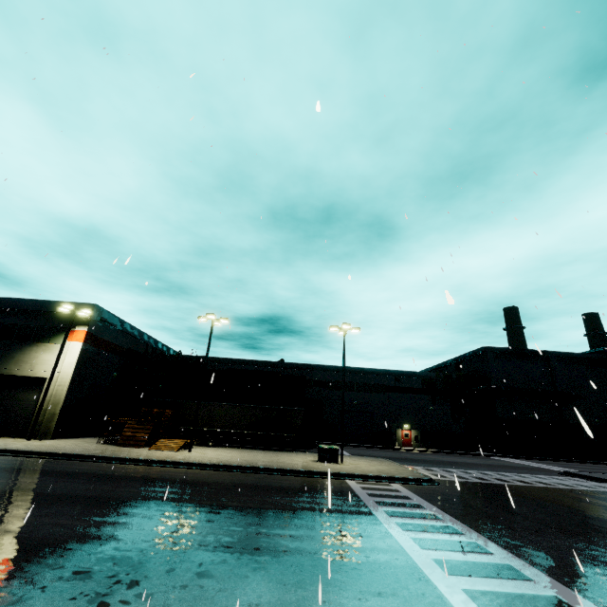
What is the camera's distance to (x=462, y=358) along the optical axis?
2162 inches

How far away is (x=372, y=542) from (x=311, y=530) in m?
1.67

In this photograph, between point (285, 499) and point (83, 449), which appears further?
point (83, 449)

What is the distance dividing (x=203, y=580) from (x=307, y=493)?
808 centimetres

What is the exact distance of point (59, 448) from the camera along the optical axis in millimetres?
18828

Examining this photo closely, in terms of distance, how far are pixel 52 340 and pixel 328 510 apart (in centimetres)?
2704

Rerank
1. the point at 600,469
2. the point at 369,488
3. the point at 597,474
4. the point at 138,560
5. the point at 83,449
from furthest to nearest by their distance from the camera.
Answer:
the point at 600,469, the point at 597,474, the point at 83,449, the point at 369,488, the point at 138,560

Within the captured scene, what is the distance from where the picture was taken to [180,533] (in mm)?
7641

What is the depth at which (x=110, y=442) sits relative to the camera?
78.1 ft

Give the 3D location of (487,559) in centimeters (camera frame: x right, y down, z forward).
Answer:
(448, 624, 741)

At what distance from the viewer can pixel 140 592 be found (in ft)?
16.6

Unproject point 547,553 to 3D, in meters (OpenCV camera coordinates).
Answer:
(6.48, 6.63, 8.05)

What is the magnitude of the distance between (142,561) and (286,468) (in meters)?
12.1

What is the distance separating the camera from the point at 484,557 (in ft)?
24.6

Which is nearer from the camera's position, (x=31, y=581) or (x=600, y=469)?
(x=31, y=581)

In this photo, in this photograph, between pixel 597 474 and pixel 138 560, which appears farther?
pixel 597 474

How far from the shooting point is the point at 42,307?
26.3 metres

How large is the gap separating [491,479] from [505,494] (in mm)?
5822

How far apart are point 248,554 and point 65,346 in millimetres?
26420

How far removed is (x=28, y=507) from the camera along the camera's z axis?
8.70m

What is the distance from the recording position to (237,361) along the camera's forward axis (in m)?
46.9

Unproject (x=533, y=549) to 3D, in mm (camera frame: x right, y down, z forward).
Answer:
(6258, 6697, 8258)

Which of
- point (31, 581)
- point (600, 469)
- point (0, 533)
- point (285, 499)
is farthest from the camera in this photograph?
point (600, 469)
